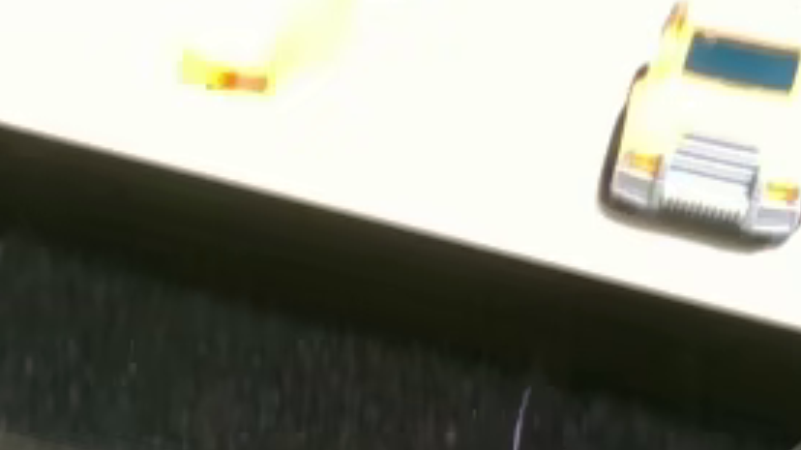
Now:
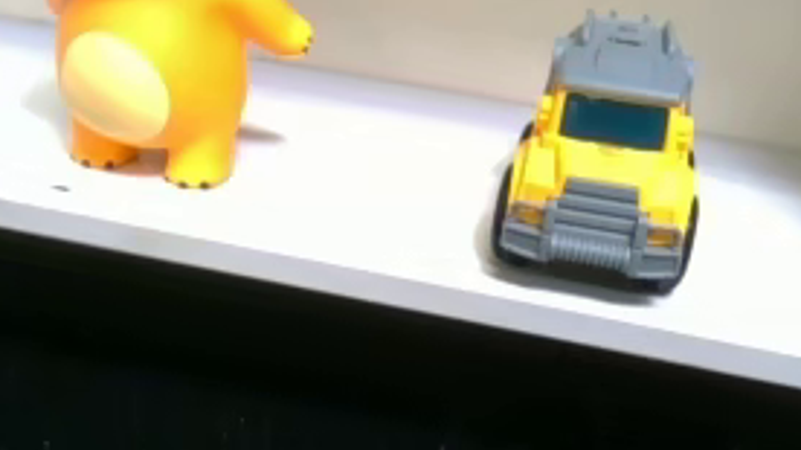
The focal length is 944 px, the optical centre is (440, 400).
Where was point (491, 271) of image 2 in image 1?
[602, 213]
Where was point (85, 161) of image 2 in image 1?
[187, 81]
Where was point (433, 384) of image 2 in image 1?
[518, 328]
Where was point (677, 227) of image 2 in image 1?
[797, 182]
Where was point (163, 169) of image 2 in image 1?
[263, 90]
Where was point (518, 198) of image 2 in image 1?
[631, 144]
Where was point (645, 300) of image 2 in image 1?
[757, 251]
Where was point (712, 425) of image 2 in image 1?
out of view
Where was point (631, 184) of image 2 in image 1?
[756, 131]
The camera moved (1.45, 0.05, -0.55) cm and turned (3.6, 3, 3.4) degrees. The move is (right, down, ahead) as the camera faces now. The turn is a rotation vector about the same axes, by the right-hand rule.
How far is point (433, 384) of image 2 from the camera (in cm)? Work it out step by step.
In image 1: (518, 328)
Lens distortion: small
With the camera's turn undone = (518, 328) rotated by (-3.6, -3, -3.4) degrees = (466, 385)
Parallax in x = 466 − 433 = 33 px
Pixels from centre = 466 − 440 = 26 px
Depth = (focal length × move right − pixels from centre × move ahead) ÷ parallax = (944 × 1.45 − 26 × (-0.55)) ÷ 33 = (1368.8 − (-14.3)) ÷ 33 = 1383.1 ÷ 33 = 41.9 cm
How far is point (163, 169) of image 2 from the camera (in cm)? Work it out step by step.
In image 1: (263, 90)
Lens distortion: small
With the camera's turn undone = (263, 90) rotated by (-3.6, -3, -3.4) degrees = (199, 164)
Parallax in x = 199 − 163 = 36 px
Pixels from centre = 199 − 440 = -241 px
Depth = (focal length × move right − pixels from centre × move ahead) ÷ parallax = (944 × 1.45 − (-241) × (-0.55)) ÷ 36 = (1368.8 − 132.55) ÷ 36 = 1236.25 ÷ 36 = 34.3 cm
